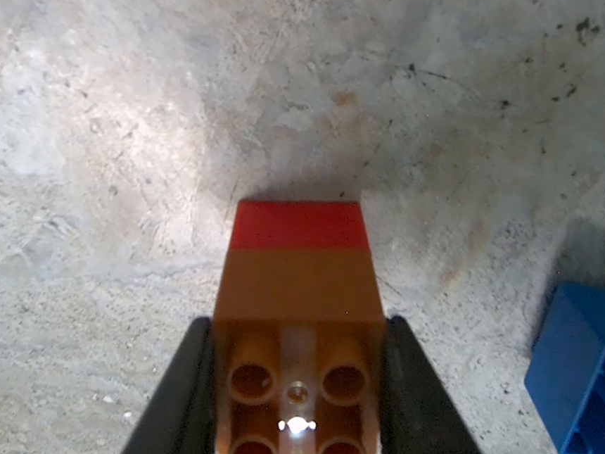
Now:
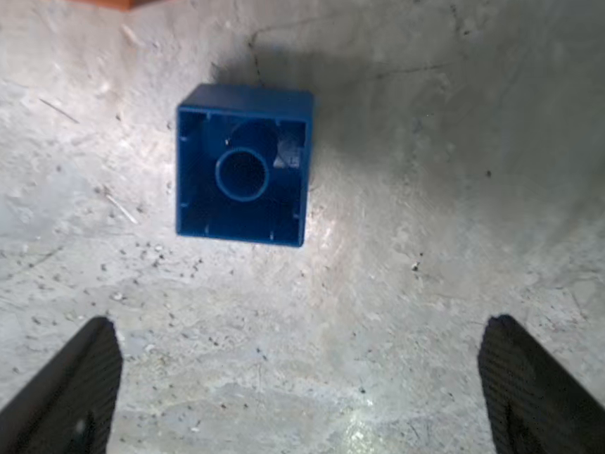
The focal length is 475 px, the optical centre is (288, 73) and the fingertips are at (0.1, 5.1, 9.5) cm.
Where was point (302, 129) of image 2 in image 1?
out of view
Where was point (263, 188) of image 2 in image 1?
out of view
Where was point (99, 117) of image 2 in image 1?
[426, 292]
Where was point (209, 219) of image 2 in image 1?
[594, 443]
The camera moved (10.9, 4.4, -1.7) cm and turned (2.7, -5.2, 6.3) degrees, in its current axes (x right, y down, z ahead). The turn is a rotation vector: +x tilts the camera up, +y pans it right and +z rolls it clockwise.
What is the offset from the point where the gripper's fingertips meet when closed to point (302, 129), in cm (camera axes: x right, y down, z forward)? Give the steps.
In image 1: out of view, so can't triangulate
Depth by eye ≈ 11.4 cm
Right of the camera = (x - centre x) · depth / focal length = (302 - 288) · 11.4 / 475 = 0.3 cm
Down from the camera = (y - centre y) · depth / focal length = (129 - 73) · 11.4 / 475 = 1.3 cm
From the fingertips = (right, down, depth) - fingertips = (0.3, 1.3, 11.4) - (0.1, 5.1, 9.5) = (0.2, -3.8, 1.9) cm
Is that point where the fingertips would close? no
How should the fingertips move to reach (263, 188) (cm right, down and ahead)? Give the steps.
In image 1: out of view, so can't triangulate
Depth by eye ≈ 11.5 cm
Right of the camera ≈ -0.6 cm
Down from the camera ≈ 2.6 cm
From the fingertips = (right, down, depth) - fingertips = (-0.6, 2.6, 11.5) - (0.1, 5.1, 9.5) = (-0.7, -2.5, 2.0) cm
Is that point where the fingertips would close? no
